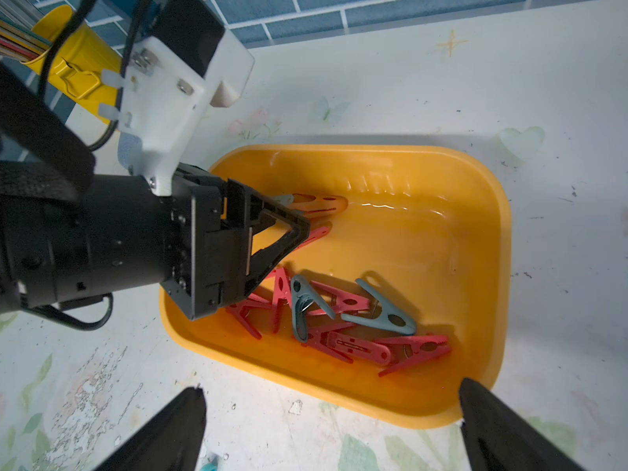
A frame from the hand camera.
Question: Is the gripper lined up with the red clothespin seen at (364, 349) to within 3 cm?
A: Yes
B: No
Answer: B: No

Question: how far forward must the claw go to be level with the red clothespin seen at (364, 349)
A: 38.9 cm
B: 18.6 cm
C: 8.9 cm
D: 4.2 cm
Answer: C: 8.9 cm

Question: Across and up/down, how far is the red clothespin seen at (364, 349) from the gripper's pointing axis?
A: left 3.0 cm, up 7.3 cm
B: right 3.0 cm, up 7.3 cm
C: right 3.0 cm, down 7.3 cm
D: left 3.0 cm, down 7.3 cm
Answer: C: right 3.0 cm, down 7.3 cm

